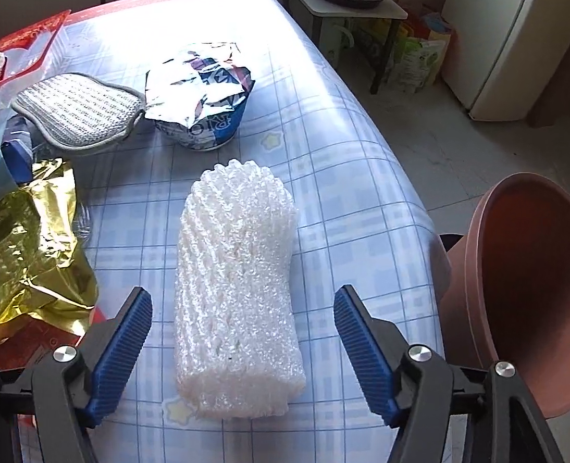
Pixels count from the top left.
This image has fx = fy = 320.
Of the pair the surface at <77, 72> and the surface at <67, 9>, the one farther out is the surface at <67, 9>.
Of the pair the surface at <328, 193> and the surface at <339, 32>, the one farther out is the surface at <339, 32>.
Of the pair the surface at <23, 38> and the surface at <357, 453>, the one farther out is the surface at <23, 38>.
The scene depth at the surface at <152, 58> is 0.281 m.
The distance separating the surface at <339, 32> and the surface at <357, 453> is roughly 1.350 m.
Straight-line distance, the surface at <23, 38> to the surface at <328, 193>: 0.417 m.
The direct distance between the surface at <152, 58> and the surface at <77, 72> works out to 0.086 m.
